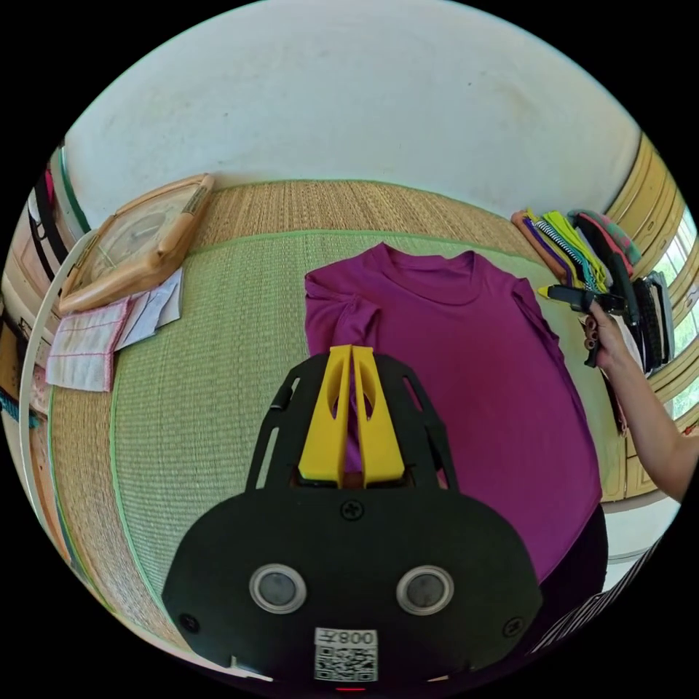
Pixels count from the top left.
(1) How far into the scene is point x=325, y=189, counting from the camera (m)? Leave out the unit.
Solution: 0.449
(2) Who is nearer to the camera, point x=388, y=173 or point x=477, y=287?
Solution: point x=477, y=287
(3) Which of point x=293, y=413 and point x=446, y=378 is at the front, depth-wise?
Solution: point x=293, y=413
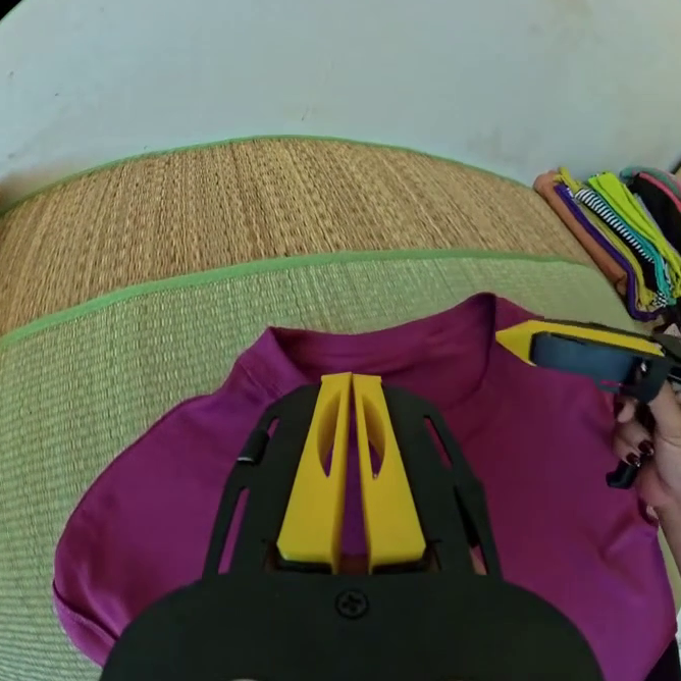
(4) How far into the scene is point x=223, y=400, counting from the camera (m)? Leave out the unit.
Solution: 0.194
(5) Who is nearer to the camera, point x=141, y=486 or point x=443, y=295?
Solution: point x=141, y=486
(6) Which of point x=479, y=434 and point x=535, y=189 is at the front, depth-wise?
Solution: point x=479, y=434
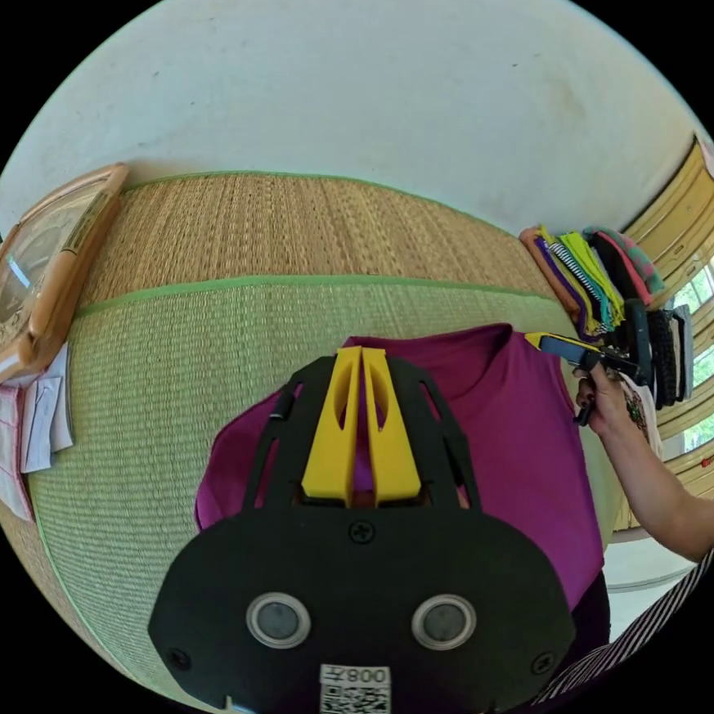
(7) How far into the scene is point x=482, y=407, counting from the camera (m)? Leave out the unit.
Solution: 0.289
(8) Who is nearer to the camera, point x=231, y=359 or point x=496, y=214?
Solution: point x=231, y=359
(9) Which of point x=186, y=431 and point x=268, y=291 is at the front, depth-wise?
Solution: point x=186, y=431
